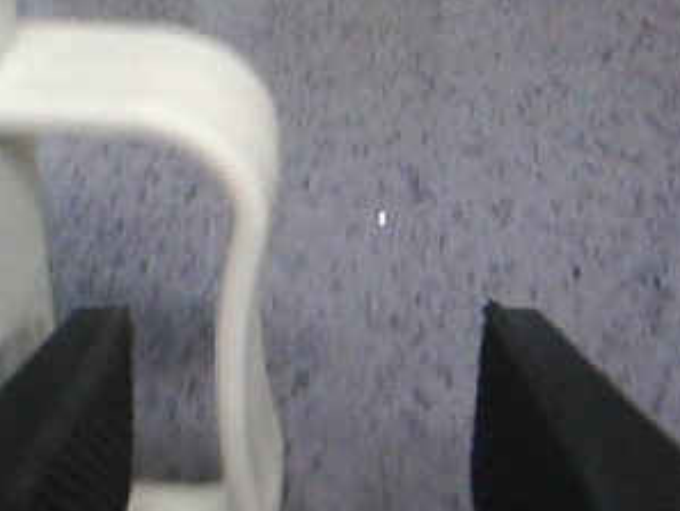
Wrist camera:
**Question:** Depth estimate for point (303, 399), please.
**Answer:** 7.6 inches

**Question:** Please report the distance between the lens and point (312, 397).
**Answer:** 7.6 inches

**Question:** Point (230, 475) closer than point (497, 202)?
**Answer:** yep

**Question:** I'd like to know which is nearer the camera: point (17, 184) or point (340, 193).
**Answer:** point (17, 184)

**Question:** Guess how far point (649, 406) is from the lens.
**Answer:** 7.6 inches

